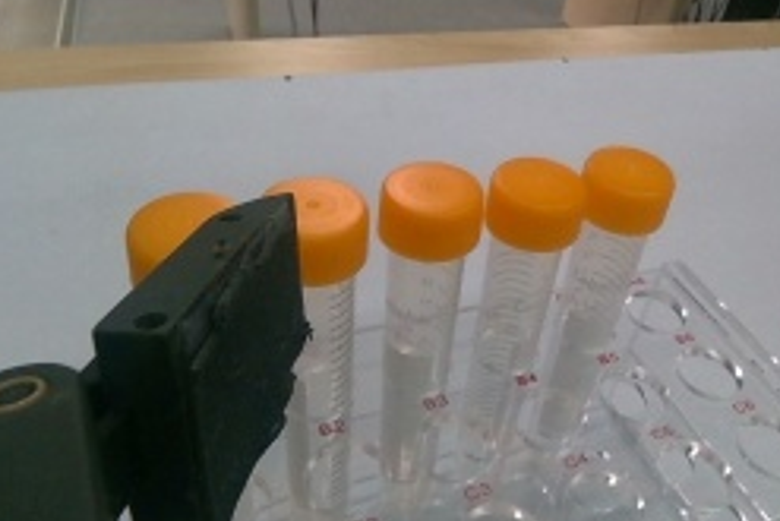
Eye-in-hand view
**Which way, leftward or rightward in the camera's view, must the orange-capped tube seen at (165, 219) be slid to knock into the orange cap seen at (431, 209)?**
Rightward

**If the camera had to face away from the orange-capped tube, which way would it rotate, left or right?**
Right

